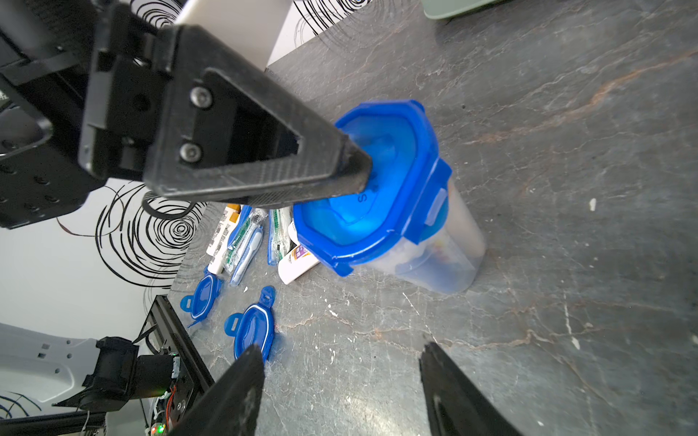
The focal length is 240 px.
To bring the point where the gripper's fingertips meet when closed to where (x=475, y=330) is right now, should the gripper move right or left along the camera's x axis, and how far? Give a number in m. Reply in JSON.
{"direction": "right", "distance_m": 0.104}

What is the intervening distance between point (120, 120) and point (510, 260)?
0.249m

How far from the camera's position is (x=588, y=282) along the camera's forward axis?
0.527 feet

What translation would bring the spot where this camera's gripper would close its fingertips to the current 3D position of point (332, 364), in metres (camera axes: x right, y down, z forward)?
(-0.011, 0.097, 0.166)

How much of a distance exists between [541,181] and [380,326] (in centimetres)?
18.3

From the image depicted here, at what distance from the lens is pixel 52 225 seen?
0.545 metres

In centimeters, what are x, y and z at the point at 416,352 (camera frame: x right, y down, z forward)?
(6.5, 11.0, 21.2)

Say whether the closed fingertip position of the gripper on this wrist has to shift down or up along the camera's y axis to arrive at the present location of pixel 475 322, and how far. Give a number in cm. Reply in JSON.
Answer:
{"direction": "down", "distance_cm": 2.7}

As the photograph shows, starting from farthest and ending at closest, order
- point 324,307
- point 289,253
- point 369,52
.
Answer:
point 369,52, point 289,253, point 324,307

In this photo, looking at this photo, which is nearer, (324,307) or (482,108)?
(482,108)

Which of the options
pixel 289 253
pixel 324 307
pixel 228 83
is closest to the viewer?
pixel 228 83

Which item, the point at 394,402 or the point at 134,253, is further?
the point at 134,253

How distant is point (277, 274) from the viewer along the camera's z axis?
376mm

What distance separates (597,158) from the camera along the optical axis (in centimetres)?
17.9

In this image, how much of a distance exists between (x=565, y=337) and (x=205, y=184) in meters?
0.226

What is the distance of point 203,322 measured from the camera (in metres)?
0.474

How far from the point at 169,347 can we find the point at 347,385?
45.7cm

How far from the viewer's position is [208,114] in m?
0.102

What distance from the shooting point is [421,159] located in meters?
0.100

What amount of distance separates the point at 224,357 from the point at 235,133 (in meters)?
0.392

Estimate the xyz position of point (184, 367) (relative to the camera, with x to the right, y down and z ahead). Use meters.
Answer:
(-0.281, 0.252, 0.437)

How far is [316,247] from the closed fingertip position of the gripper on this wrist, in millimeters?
47

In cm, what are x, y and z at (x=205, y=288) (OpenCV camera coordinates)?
(-28.5, 14.0, 51.1)

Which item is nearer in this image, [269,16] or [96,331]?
[269,16]

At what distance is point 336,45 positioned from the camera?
0.519 meters

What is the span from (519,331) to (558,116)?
0.167m

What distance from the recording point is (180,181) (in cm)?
10.0
